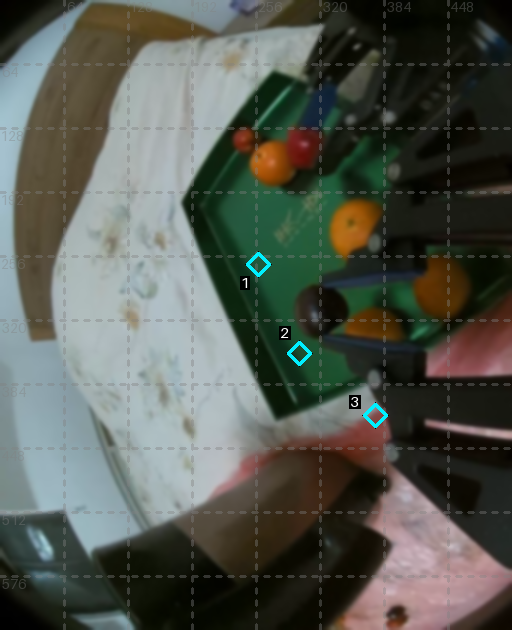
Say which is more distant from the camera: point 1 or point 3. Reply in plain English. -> I'd go with point 1.
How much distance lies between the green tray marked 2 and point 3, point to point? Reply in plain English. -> Best guess: 8.8cm.
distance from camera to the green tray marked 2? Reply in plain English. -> That's 21.7cm.
